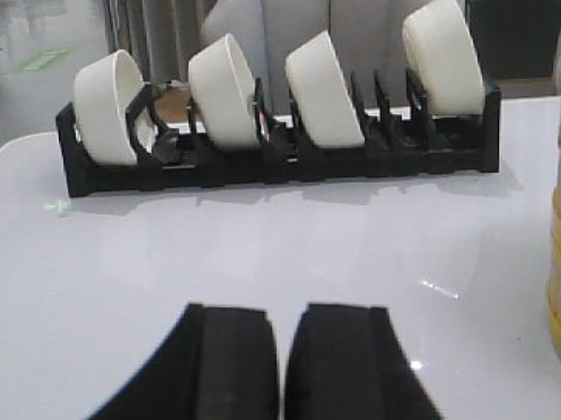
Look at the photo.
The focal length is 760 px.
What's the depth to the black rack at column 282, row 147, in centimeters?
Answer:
71.4 centimeters
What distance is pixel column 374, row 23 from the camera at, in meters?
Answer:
1.468 meters
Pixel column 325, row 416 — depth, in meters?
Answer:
0.089 meters
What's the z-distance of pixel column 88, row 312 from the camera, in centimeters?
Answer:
52.0 centimeters
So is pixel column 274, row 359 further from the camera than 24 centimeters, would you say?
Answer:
No
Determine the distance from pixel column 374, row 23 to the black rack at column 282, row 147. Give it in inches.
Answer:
32.8 inches
